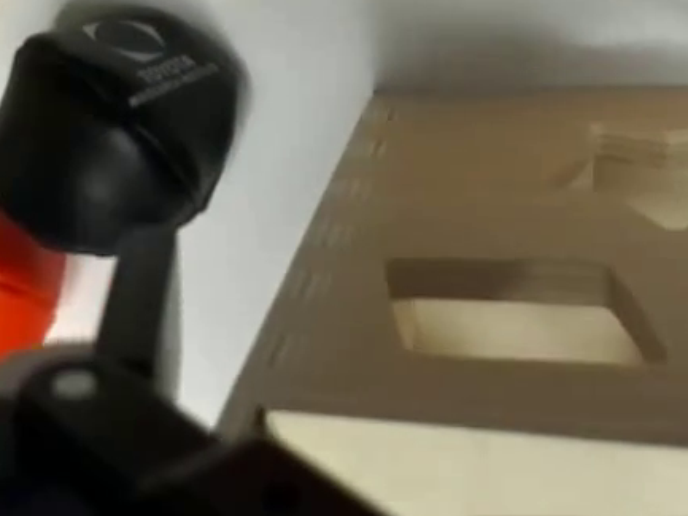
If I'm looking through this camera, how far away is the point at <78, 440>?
Around 10.7 cm
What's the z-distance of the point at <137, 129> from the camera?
Around 25.8 cm
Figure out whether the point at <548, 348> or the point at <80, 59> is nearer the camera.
The point at <548, 348>
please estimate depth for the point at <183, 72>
Around 27.5 cm
